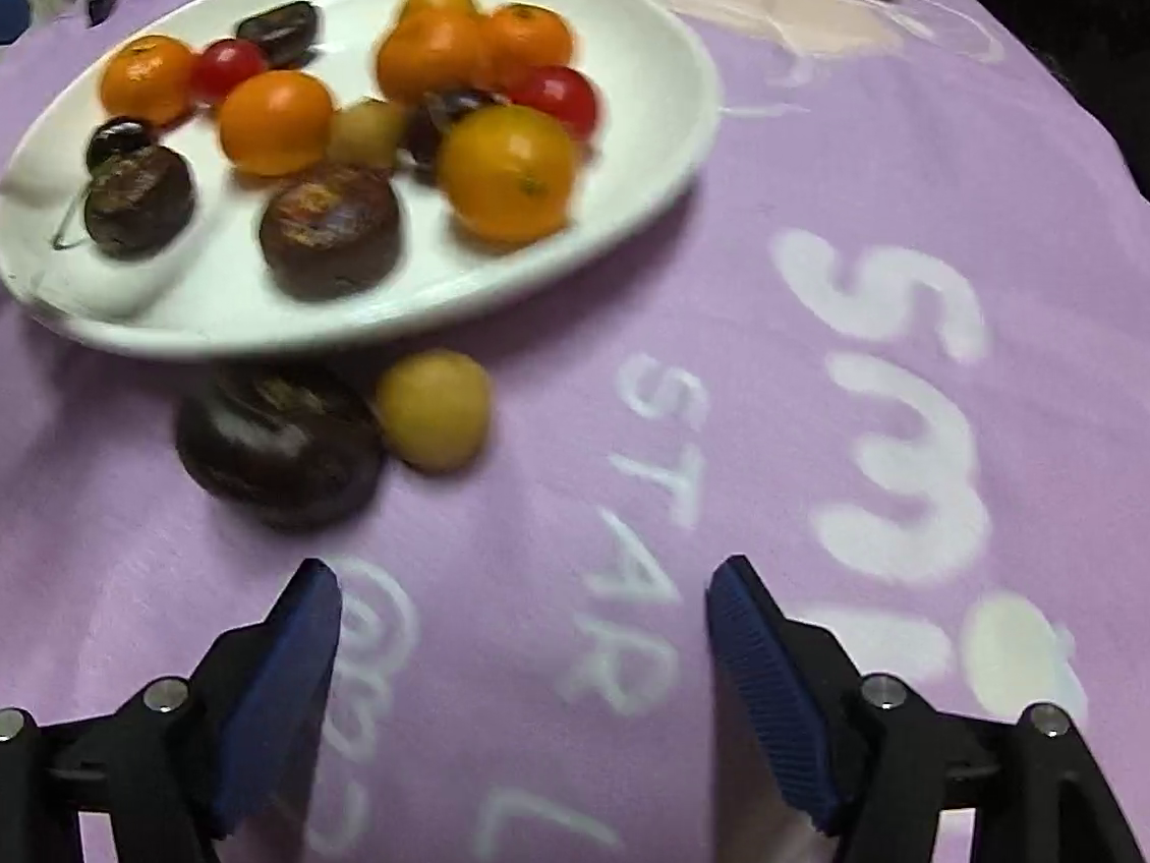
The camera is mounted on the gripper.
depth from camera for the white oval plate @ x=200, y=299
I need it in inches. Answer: 6.1 in
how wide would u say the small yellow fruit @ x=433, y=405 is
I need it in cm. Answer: 2.4 cm
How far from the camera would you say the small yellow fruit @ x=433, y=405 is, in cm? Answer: 12.3 cm
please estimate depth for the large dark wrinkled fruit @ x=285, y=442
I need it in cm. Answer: 11.0 cm
